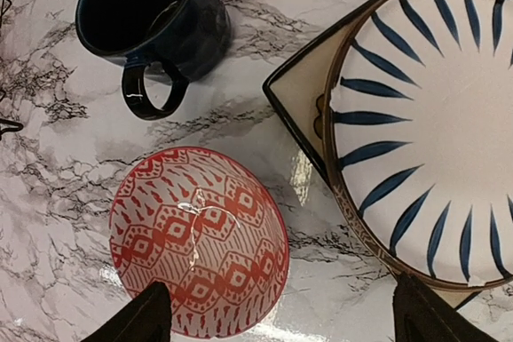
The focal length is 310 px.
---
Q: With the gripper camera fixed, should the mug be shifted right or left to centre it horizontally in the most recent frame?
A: right
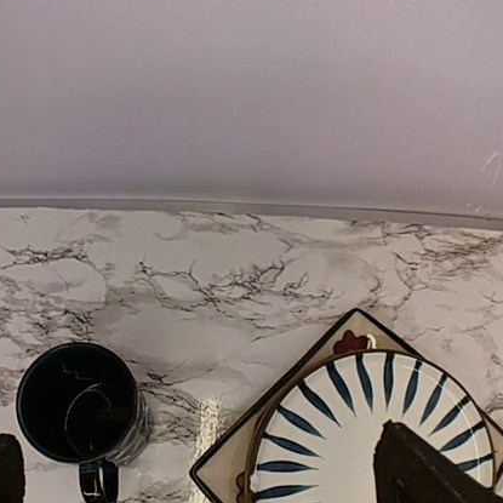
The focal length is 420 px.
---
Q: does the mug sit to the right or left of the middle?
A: left
